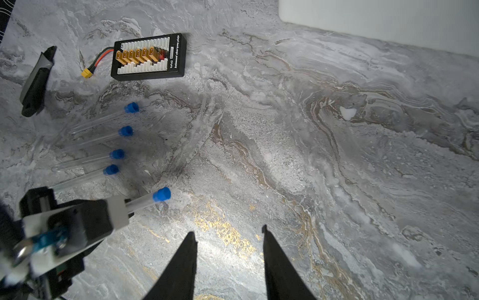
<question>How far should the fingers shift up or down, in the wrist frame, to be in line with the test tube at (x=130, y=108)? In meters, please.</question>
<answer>Up by 0.009 metres</answer>
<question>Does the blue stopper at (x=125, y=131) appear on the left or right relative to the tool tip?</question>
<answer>Left</answer>
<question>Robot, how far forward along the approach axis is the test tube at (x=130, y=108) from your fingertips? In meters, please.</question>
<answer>Approx. 0.240 metres</answer>
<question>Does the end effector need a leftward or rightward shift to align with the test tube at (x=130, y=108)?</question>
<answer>Left</answer>
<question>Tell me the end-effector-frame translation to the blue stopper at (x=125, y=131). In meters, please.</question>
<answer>Left by 0.194 metres, then down by 0.024 metres, then forward by 0.216 metres</answer>
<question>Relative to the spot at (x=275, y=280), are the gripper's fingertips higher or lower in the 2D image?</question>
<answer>Higher</answer>
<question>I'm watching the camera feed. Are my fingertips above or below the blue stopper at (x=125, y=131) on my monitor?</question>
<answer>Below</answer>
